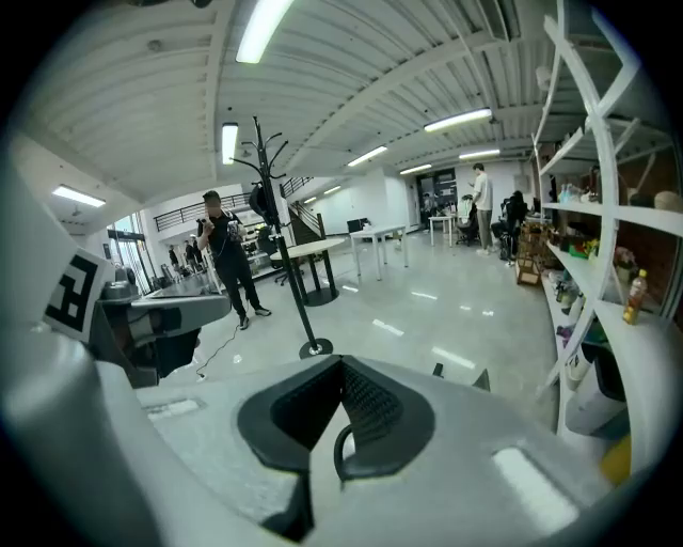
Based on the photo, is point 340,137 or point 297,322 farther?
point 340,137

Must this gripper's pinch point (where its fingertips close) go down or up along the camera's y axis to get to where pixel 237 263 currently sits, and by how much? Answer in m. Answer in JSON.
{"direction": "up", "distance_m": 0.196}

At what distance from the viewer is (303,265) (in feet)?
14.020

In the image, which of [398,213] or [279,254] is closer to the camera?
[279,254]

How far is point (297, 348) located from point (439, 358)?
1.153m

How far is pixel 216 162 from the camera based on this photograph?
227.5cm

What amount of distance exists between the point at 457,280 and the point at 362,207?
15.255 ft

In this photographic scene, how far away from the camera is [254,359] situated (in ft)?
4.156

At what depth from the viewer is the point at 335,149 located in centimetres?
334.3

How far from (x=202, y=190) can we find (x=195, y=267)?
4171mm

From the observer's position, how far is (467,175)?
14.407 ft

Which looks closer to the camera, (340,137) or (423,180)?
(340,137)

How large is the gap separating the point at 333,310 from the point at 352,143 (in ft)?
12.632

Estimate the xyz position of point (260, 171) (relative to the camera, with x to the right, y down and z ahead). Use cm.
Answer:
(-49.0, -62.5, 80.9)

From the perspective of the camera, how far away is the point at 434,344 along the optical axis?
109.0 cm

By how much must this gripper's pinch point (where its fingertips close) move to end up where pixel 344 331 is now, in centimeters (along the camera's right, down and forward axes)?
(2.0, 47.4, 136.4)

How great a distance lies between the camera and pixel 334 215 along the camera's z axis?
6.354 meters

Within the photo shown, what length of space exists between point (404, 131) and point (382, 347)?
4333 millimetres

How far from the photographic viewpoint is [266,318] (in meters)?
1.933

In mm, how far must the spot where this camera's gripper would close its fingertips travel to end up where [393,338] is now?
1327

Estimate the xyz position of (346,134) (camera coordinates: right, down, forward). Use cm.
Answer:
(7.4, -297.6, 275.1)

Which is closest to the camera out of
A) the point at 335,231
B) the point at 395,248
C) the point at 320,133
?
the point at 320,133

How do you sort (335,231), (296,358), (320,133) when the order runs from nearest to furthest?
(296,358) < (320,133) < (335,231)

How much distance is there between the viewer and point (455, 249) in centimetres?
329.4

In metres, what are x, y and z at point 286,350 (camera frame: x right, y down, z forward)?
(-0.507, 0.678, 1.337)

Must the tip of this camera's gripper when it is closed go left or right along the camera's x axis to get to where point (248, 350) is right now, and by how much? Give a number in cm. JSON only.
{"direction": "left", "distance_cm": 93.2}

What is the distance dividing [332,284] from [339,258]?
220.6cm
